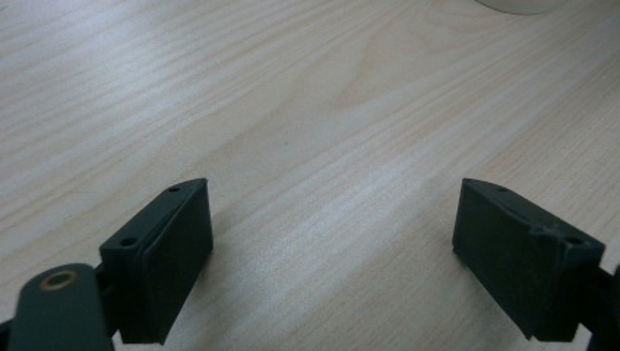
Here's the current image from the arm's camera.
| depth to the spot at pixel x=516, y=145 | 13.2 cm |
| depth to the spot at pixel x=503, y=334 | 10.0 cm |
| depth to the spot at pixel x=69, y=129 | 13.0 cm |
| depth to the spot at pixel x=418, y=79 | 14.7 cm |
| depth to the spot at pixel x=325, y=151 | 12.9 cm |
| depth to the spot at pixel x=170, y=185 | 12.0 cm |
